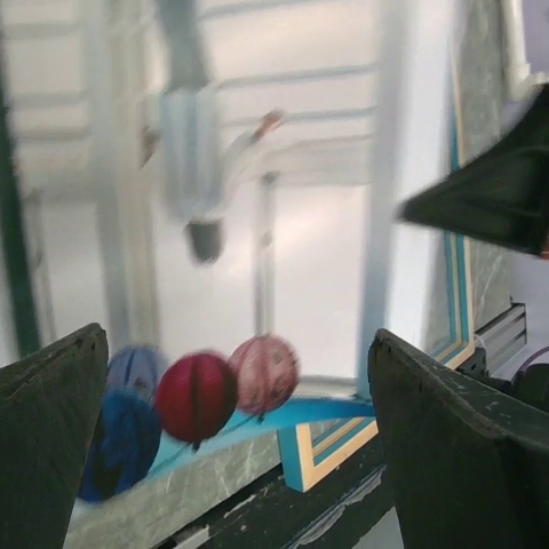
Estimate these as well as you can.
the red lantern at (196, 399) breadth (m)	0.059
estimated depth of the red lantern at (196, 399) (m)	0.324
